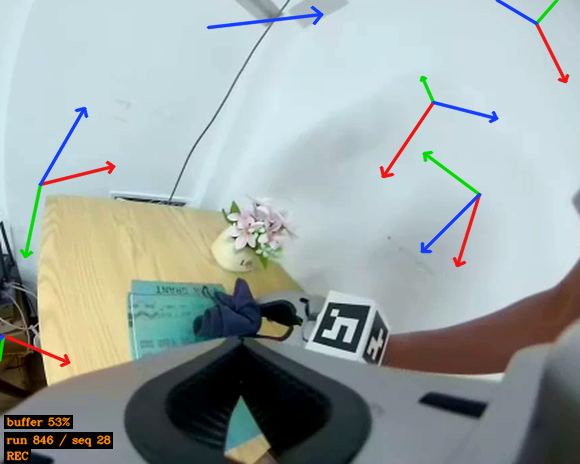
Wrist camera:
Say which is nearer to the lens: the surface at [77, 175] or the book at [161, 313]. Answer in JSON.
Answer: {"value": "book at [161, 313]"}
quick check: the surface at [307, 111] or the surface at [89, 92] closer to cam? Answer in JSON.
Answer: {"value": "surface at [89, 92]"}
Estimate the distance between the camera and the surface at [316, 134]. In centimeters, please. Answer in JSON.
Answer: {"value_cm": 59.8}
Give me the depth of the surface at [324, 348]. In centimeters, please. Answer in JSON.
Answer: {"value_cm": 19.1}
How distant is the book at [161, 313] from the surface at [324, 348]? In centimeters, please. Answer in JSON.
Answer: {"value_cm": 22.1}
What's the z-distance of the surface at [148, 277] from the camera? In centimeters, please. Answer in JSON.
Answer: {"value_cm": 30.2}
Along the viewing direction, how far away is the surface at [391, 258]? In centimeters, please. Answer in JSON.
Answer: {"value_cm": 50.2}
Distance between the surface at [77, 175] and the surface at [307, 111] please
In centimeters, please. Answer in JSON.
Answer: {"value_cm": 75.4}
